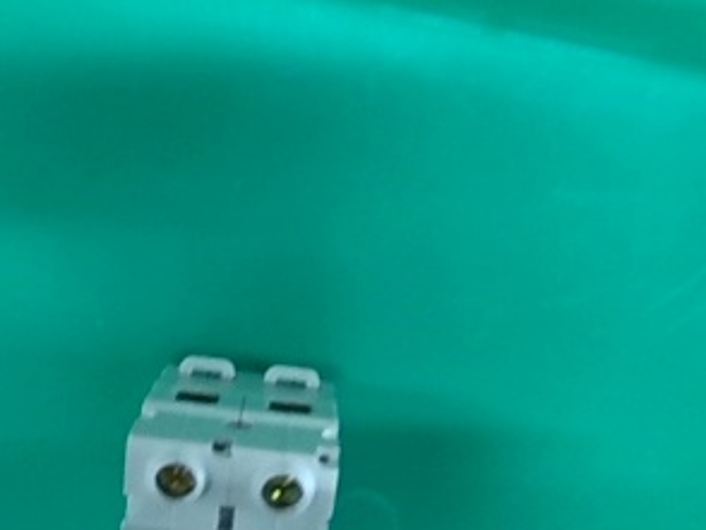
Please estimate how far the spot at (659, 456) lies from the spot at (500, 377). (Unit: cm) Digits only.
Answer:
3.8
Please estimate how far the spot at (354, 49) lies from the spot at (250, 392). (Unit: cm) Digits only.
Answer:
7.0
Please estimate how far the spot at (649, 452) lies from the spot at (507, 197). (Unit: cm) Digits only.
Answer:
6.3
How far into the scene is the spot at (570, 128), counting from the camera? (Unit: cm) Digits only.
Answer:
18.5
